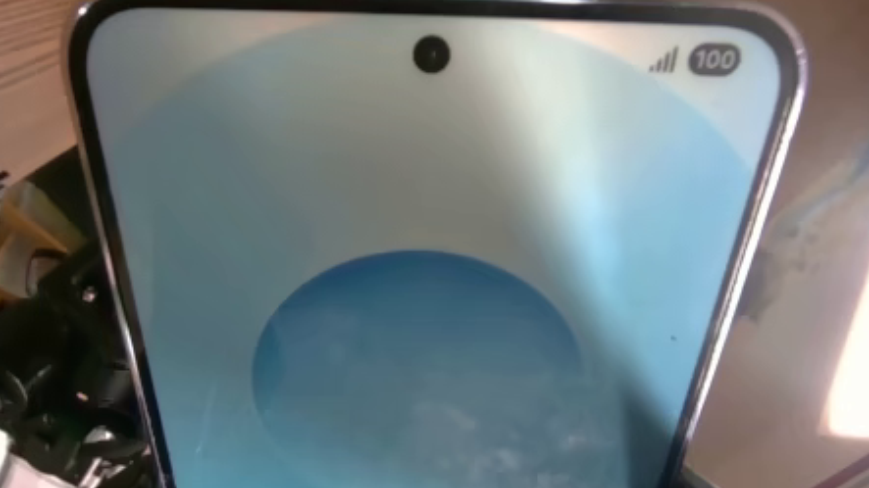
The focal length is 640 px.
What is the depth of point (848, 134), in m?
0.788
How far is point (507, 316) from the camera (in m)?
0.072
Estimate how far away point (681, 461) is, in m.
0.080
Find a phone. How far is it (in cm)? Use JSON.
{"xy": [432, 185], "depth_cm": 6.5}
